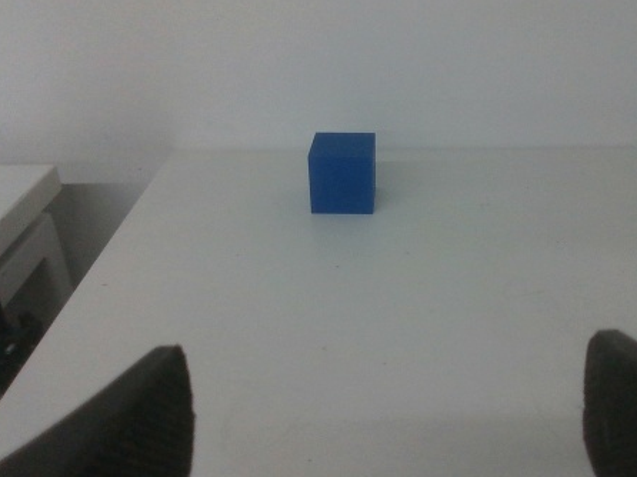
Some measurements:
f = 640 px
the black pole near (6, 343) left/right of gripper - Left
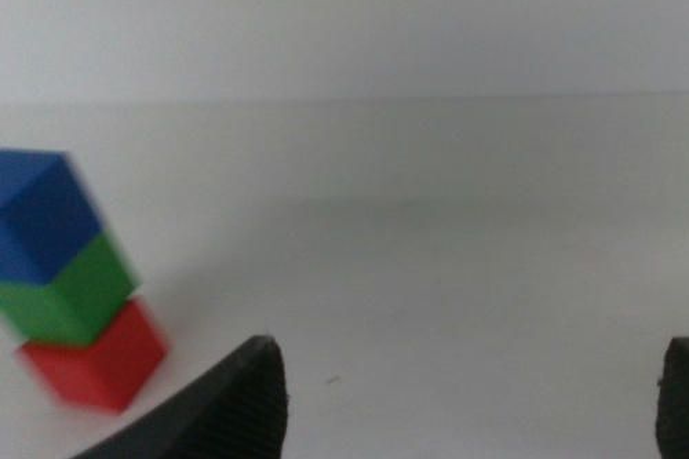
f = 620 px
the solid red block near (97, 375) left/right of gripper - Left
